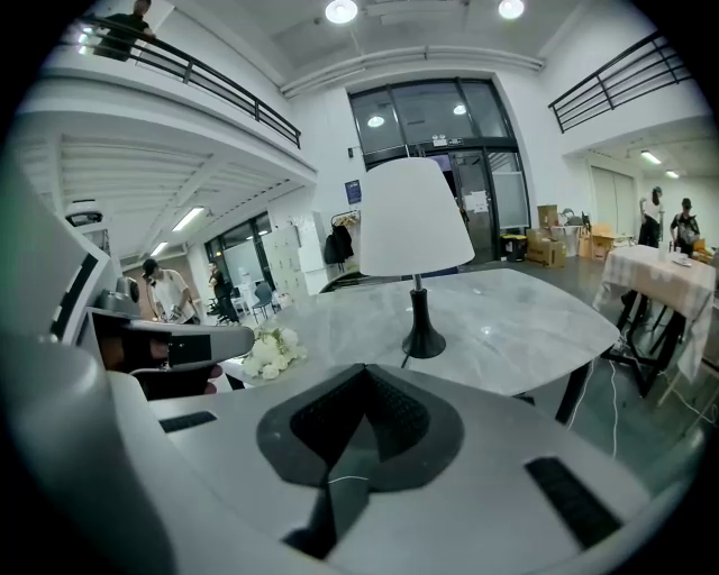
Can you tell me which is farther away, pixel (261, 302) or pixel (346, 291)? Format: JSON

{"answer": "pixel (261, 302)"}

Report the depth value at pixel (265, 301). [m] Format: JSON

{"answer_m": 3.53}

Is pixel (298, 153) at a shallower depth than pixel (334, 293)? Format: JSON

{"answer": false}

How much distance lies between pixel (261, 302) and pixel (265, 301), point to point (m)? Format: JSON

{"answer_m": 0.11}

